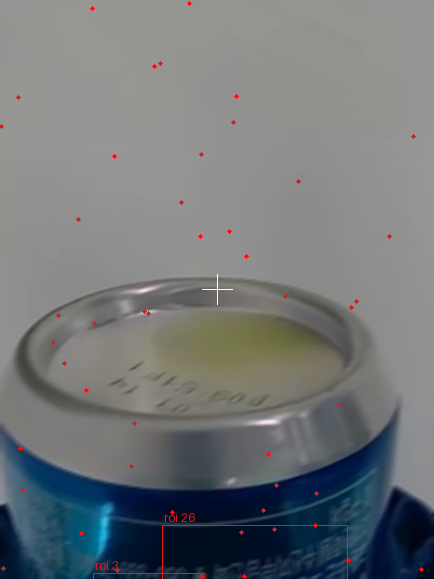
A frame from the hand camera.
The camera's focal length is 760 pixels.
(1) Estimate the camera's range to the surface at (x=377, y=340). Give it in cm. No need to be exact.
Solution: 21
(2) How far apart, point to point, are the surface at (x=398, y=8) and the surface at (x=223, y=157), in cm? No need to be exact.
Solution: 6
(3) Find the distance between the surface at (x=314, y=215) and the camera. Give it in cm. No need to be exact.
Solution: 21
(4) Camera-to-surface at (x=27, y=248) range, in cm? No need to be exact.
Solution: 23
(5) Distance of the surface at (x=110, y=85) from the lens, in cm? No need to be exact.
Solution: 22
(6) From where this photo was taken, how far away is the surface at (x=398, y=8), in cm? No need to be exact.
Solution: 21
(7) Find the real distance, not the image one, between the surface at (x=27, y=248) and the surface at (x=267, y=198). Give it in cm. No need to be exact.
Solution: 7
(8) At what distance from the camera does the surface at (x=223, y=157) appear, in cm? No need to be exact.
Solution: 22
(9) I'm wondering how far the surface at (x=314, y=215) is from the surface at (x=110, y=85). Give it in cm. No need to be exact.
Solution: 7
